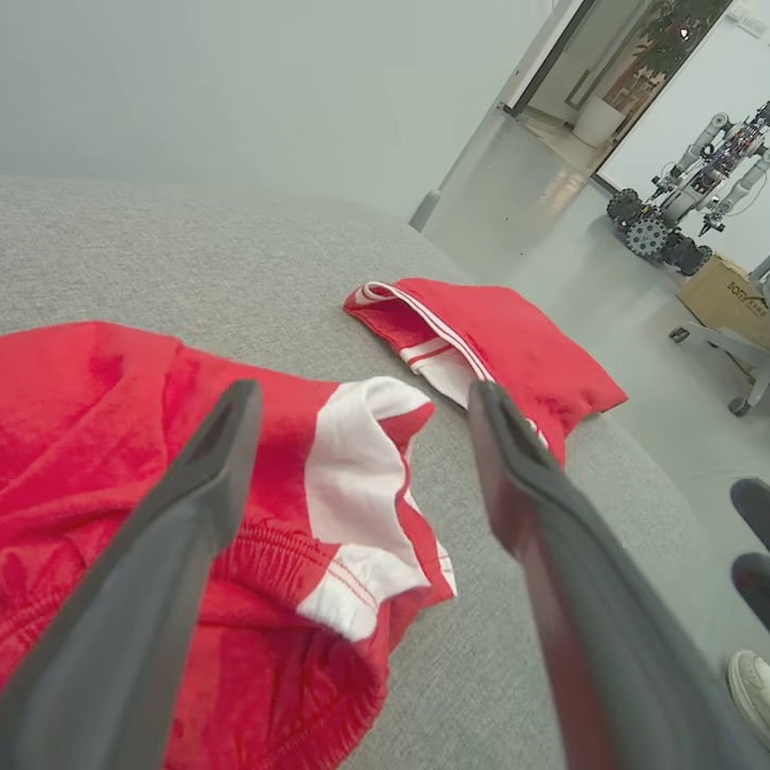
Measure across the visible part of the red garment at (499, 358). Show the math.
True span ≈ 16.9 cm
Edges: (398, 282), (580, 419)
Apparent span = sqrt((580 - 398)^2 + (419 - 282)^2) = 228 px
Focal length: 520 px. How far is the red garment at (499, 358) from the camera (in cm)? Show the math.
Distance from the camera = focal length * true span / apparent span = 520 * 16.9 / 228 = 38.5 cm
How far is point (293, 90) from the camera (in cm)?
72.9
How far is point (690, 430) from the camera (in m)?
1.879
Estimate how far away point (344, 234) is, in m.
0.458
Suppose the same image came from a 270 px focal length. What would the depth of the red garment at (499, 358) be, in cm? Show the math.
Distance from the camera = focal length * true span / apparent span = 270 * 16.9 / 228 = 20.0 cm
